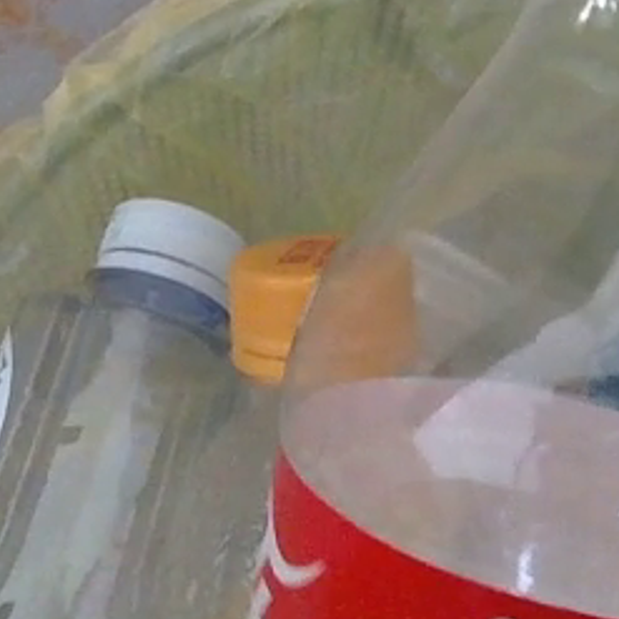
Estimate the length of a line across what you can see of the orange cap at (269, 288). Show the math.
True size ~ 2.4 cm
Endpoints: (238, 367), (291, 237)
Size in pixels = sqrt((291 - 238)**2 + (367 - 237)**2) = 140 px
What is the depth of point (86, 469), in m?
0.185
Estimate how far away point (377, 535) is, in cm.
8.7
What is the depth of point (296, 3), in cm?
18.0
